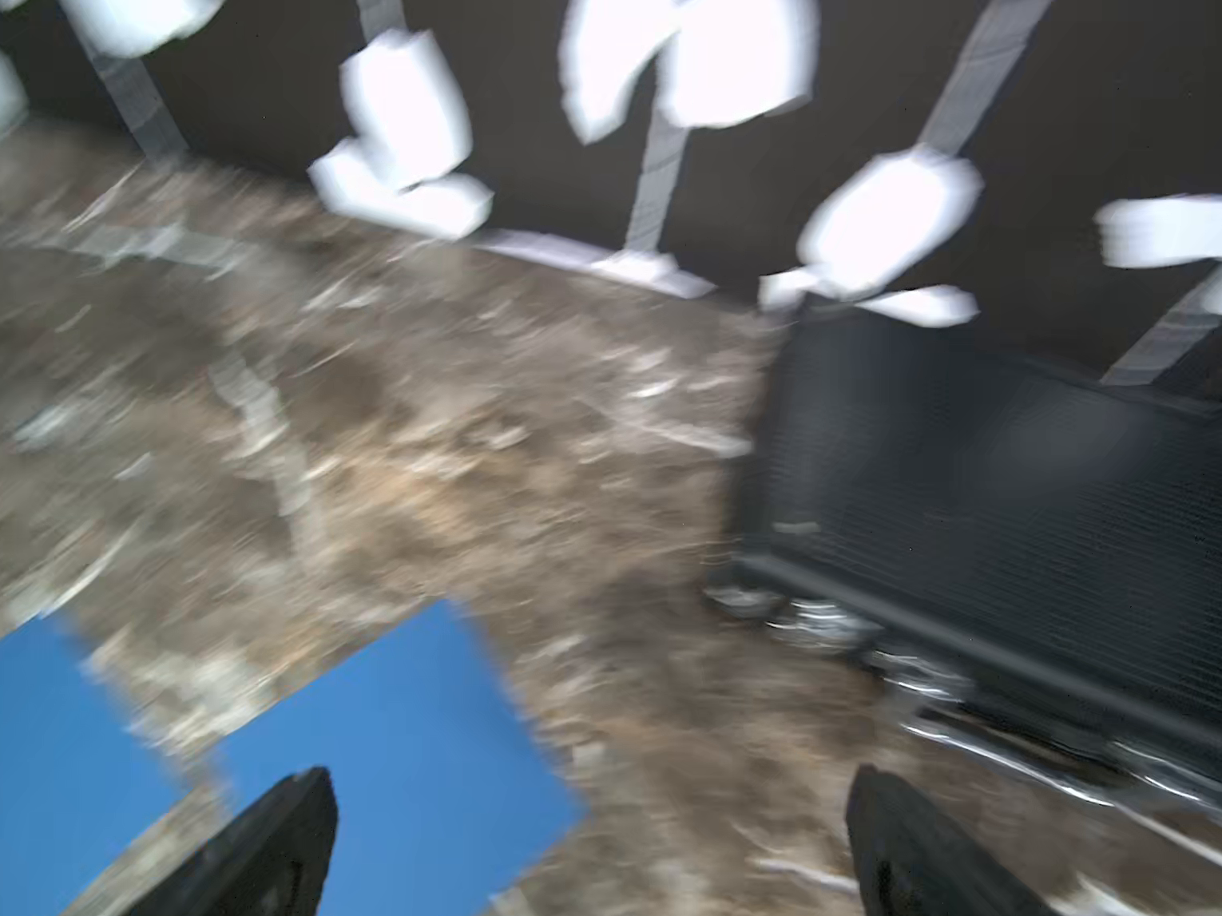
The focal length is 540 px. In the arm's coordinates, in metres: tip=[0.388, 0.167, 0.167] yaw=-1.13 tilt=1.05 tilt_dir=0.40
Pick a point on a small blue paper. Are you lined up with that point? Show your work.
Small blue paper: pixel (455, 805)
Where the gripper would land, going straight down: (559, 838)
Gap right in the picture: about -0.046 m
Gap up in the picture: about 0.011 m
Picture right, in the arm's axes = (cos(yaw), sin(yaw)) = (cos(-1.13), sin(-1.13)) = (0.427, -0.904)
Picture up, in the arm's axes = (-sin(yaw), cos(yaw)) = (0.904, 0.427)
Move = gap right * picture right + gap up * picture up = -0.046 * (0.427, -0.904) + 0.011 * (0.904, 0.427) = (-0.010, 0.046) m
Target = tip + move = (0.388, 0.167) + (-0.010, 0.046) = (0.378, 0.213) m
Length of the move = sqrt((-0.010)^2 + 0.046^2) = 0.047 m
Lined up (within 0.02 m)? 0.047 >= 0.02, so no
